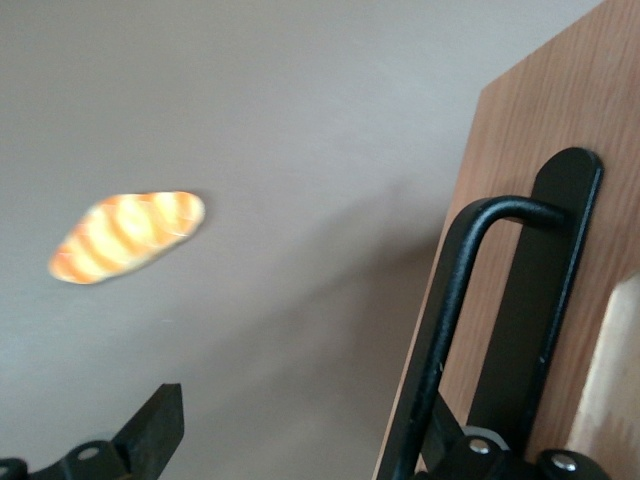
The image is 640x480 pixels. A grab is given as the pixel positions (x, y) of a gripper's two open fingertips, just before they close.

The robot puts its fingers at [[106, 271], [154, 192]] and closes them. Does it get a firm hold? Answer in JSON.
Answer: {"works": false, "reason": "finger_hits_object"}

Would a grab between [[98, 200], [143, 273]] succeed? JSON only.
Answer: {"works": true}

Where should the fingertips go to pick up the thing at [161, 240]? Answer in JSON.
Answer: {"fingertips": [[104, 191], [155, 271]]}

